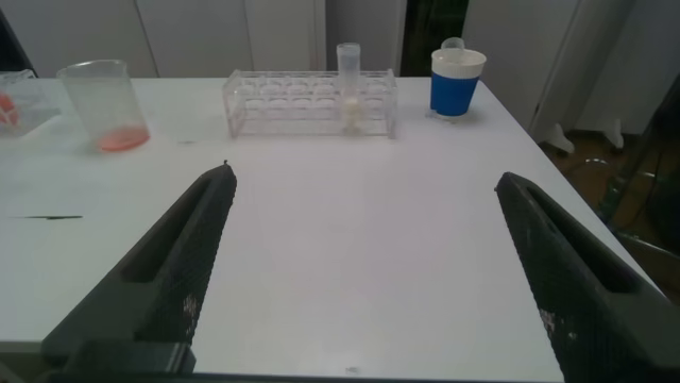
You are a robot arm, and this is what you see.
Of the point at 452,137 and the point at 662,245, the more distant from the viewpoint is the point at 662,245.
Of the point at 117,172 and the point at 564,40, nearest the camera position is the point at 117,172.
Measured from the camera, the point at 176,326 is 86 mm away.
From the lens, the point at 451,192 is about 398 mm away.
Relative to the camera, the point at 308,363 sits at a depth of 250 mm.
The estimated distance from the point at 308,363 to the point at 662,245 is 1521 mm.
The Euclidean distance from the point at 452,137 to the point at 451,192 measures 130 mm.
